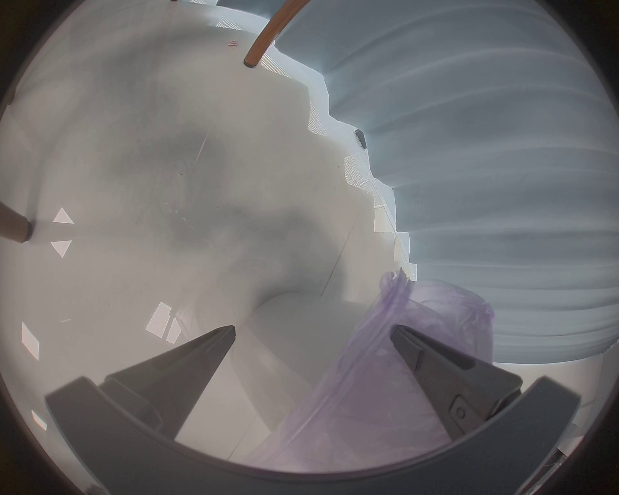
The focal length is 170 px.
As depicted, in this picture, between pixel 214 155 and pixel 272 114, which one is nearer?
pixel 214 155

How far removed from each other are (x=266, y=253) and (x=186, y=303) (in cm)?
12.3

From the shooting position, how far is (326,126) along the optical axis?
1.094ft

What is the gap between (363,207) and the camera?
1.387 feet

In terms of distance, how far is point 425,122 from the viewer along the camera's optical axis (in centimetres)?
26.6

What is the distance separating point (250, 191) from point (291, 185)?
76mm

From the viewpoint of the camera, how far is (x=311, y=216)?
0.974 feet

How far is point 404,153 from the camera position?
31.6 centimetres

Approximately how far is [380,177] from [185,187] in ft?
1.356

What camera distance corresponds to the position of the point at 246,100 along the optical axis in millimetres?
206

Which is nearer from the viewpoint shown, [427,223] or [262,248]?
[262,248]

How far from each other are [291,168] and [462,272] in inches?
29.98

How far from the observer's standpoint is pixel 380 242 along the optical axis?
49.0cm

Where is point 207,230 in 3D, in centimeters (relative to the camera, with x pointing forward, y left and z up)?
(18.2, 12.3, 2.1)

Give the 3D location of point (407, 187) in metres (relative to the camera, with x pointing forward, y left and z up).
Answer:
(0.448, -0.298, 0.186)

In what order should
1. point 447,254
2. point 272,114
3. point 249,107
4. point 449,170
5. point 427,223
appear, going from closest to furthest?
point 249,107, point 272,114, point 449,170, point 427,223, point 447,254

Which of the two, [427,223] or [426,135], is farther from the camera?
[427,223]

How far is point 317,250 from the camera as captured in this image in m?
0.305

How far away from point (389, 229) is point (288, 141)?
0.437 metres

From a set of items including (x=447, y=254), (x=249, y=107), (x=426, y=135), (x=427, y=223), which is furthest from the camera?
(x=447, y=254)

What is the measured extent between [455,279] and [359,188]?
59.3cm

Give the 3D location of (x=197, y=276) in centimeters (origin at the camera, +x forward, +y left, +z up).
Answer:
(17.2, 13.2, -3.3)

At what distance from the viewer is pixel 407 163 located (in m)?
0.319
